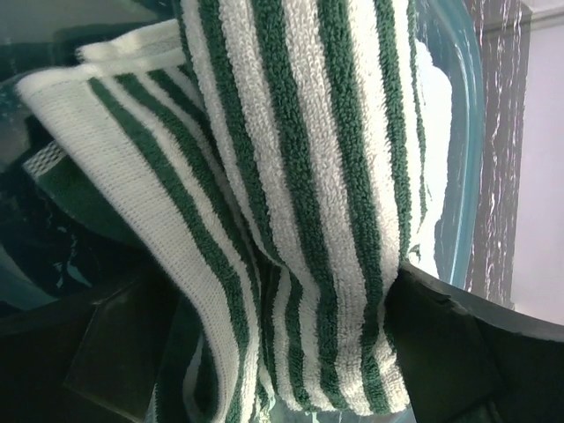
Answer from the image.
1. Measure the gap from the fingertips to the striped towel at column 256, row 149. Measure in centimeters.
Around 8 cm.
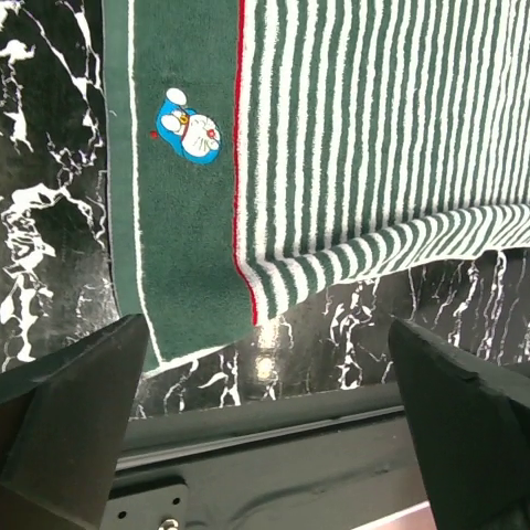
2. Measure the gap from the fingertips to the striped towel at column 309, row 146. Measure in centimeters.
Around 22 cm.
